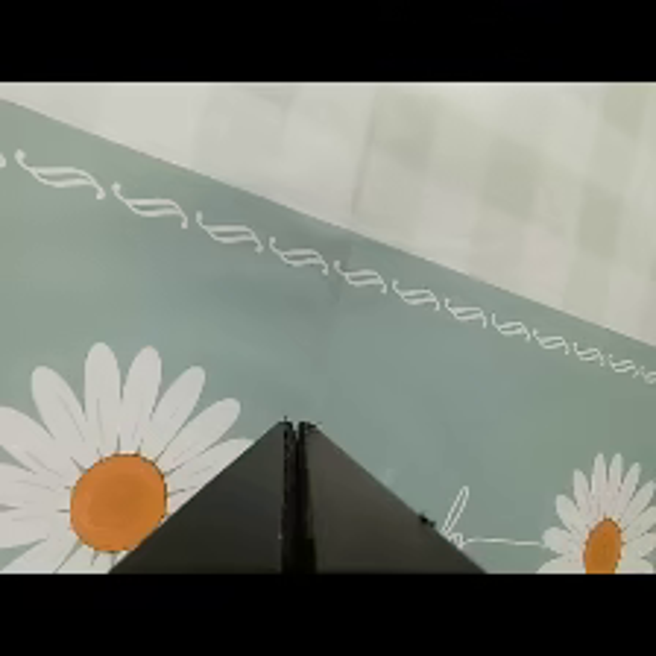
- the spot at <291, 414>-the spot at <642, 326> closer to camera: the spot at <291, 414>
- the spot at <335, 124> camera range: 308mm
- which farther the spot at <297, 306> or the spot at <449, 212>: the spot at <449, 212>
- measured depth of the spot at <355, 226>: 318mm
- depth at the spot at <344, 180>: 312mm
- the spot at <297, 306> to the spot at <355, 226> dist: 47mm
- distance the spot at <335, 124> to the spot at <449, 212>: 78mm
